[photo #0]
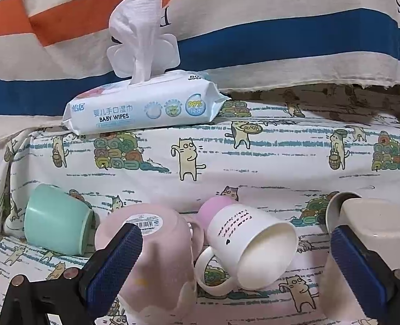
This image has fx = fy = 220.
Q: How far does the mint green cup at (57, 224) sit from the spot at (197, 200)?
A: 19.5 centimetres
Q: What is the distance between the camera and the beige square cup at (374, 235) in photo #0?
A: 11.3 centimetres
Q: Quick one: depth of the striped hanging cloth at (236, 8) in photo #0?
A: 26.8 centimetres
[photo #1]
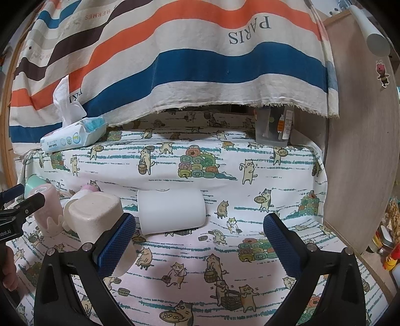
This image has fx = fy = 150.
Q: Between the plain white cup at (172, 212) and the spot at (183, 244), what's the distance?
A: 5.9 centimetres
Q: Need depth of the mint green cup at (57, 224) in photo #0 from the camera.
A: 24.9 centimetres
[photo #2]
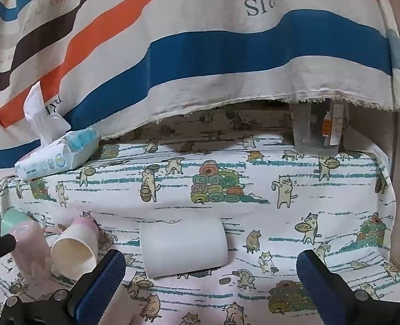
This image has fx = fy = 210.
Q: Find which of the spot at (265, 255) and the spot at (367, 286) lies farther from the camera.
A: the spot at (265, 255)
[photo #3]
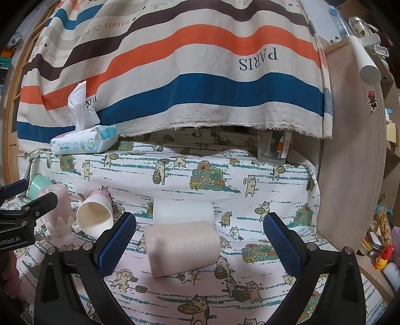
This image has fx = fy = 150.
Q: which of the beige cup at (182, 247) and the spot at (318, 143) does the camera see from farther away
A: the spot at (318, 143)
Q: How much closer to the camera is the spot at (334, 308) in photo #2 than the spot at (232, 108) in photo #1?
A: 38.8 centimetres
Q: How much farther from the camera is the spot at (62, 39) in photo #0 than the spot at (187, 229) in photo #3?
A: 6.3 centimetres
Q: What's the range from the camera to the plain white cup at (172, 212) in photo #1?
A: 23.4 centimetres
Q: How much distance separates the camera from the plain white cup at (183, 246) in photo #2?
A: 23.9 centimetres
